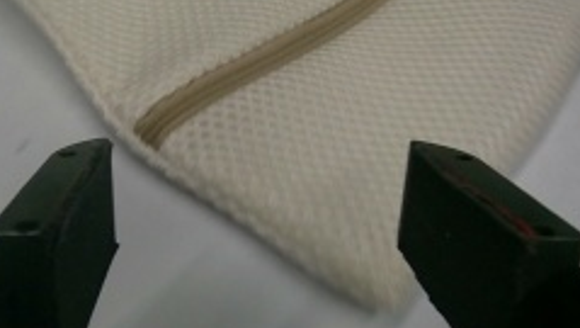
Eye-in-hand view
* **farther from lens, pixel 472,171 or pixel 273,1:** pixel 273,1
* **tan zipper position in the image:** 326,13
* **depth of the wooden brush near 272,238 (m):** Wooden brush not found.
